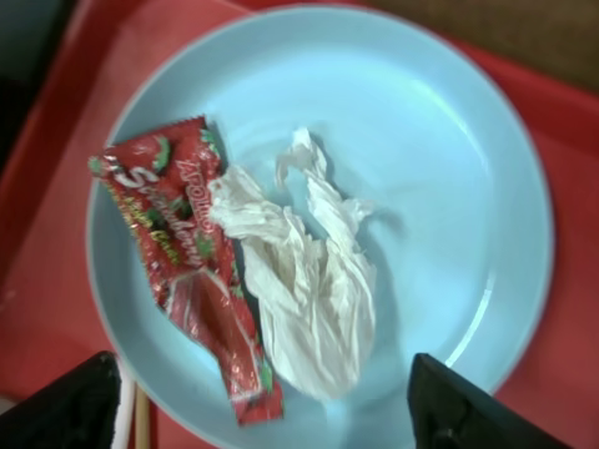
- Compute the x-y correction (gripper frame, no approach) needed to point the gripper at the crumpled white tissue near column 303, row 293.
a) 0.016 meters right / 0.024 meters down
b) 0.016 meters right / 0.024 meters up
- a)
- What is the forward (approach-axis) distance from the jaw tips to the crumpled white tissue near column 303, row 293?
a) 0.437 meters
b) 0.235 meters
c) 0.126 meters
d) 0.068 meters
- d)
